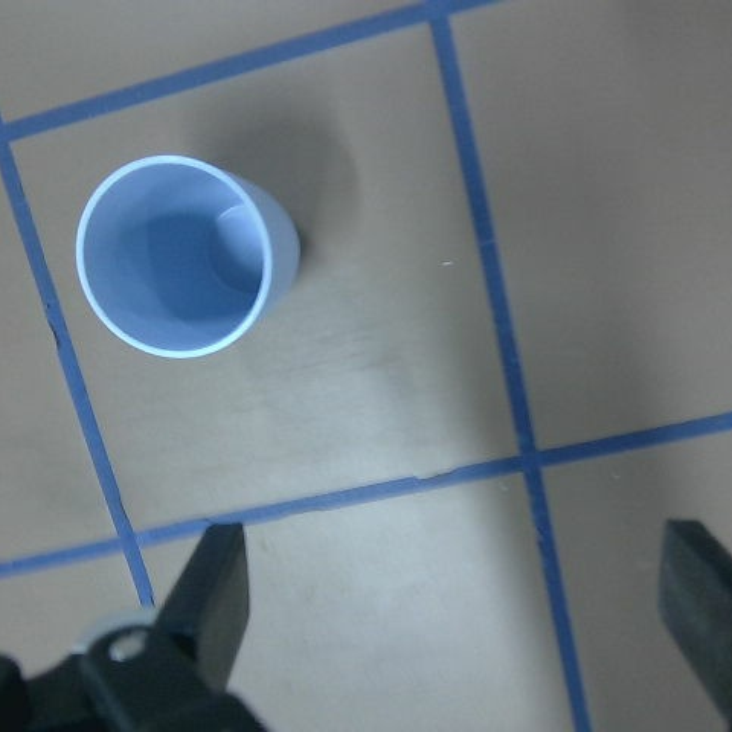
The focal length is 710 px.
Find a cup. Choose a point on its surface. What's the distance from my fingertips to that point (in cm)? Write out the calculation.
Where the fingertips would meet: at (452, 536), depth: about 15.9 cm
Cup: at (186, 252), depth: about 36.6 cm
Ahead = object depth - fingertip depth = 36.6 - 15.9 = 20.7 cm
Right of the fingertips: about -12.2 cm
Down from the fingertips: about -9.6 cm
Straight-line distance = sqrt(ahead^2 + right^2 + down^2) = sqrt(20.7^2 + (-12.2)^2 + (-9.6)^2) = 25.9 cm
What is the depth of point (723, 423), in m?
0.381
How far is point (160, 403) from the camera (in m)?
0.405
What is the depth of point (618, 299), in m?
0.372
